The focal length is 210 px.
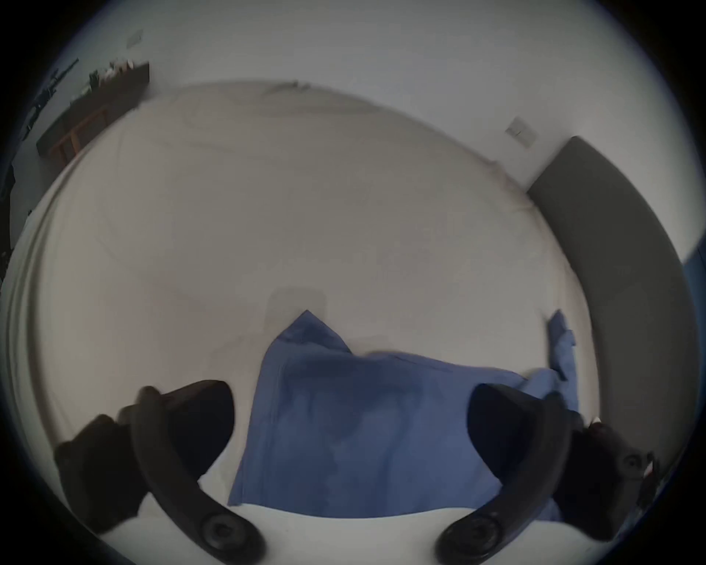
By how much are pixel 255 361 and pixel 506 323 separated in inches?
12.14

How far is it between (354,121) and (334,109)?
3.58 inches

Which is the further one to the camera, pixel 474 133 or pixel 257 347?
pixel 474 133

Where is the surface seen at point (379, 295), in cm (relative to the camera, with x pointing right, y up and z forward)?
(2.6, -1.2, 20.3)

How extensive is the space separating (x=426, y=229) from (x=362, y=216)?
0.313 ft

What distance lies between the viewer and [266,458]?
0.108 meters

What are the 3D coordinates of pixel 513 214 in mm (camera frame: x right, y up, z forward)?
(447, 194, 454)

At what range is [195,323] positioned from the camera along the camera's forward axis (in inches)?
5.46

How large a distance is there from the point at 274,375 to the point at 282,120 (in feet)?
1.548

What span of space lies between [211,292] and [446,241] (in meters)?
0.292

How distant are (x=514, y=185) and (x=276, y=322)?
100.3 centimetres

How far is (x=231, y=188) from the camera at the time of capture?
0.216 m

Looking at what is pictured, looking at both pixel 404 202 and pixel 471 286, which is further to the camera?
pixel 404 202

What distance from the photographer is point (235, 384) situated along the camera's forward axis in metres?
0.129

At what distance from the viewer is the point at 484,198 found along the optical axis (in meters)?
0.418

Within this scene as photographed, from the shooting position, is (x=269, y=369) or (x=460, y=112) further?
(x=460, y=112)

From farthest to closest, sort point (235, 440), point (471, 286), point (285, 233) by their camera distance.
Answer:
1. point (471, 286)
2. point (285, 233)
3. point (235, 440)

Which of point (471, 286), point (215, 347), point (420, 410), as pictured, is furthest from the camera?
point (471, 286)

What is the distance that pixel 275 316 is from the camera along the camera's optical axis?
16.4 centimetres

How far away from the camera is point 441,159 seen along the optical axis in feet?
1.480

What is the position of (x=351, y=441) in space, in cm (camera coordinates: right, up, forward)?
(-0.1, -12.2, 13.3)

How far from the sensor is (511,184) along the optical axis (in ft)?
2.062

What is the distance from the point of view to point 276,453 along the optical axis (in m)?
0.113
